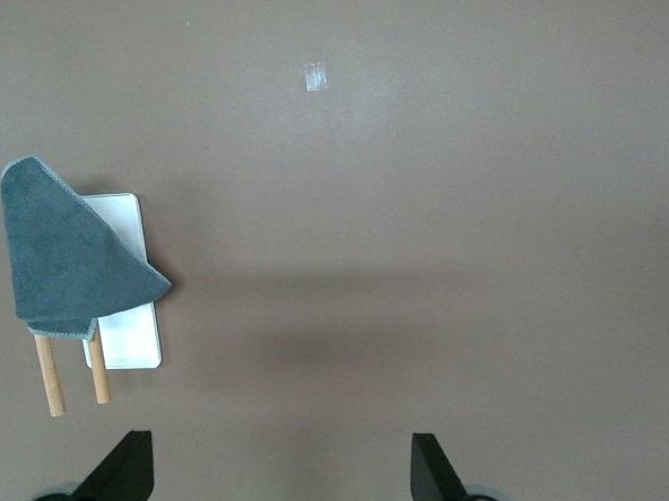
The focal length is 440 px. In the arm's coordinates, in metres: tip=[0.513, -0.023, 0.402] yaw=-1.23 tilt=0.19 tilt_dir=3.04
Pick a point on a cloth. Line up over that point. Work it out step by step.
Cloth: pixel (76, 275)
Spot straight below the gripper: (329, 242)
Offset right in the image ≈ -0.264 m
Offset up in the image ≈ -0.011 m
Image right, in the arm's axes = (cos(yaw), sin(yaw)) = (cos(-1.23), sin(-1.23)) = (0.334, -0.942)
Image up, in the arm's axes = (-sin(yaw), cos(yaw)) = (0.942, 0.334)
Move = offset right × image right + offset up × image up = -0.264 × (0.334, -0.942) + (-0.011) × (0.942, 0.334) = (-0.099, 0.245) m
Goal = tip + move = (0.513, -0.023) + (-0.099, 0.245) = (0.414, 0.222) m
Length of the move = √((-0.099)² + 0.245²) = 0.264 m
Lined up before moving (within 0.02 m)? 0.264 ≥ 0.02, so no
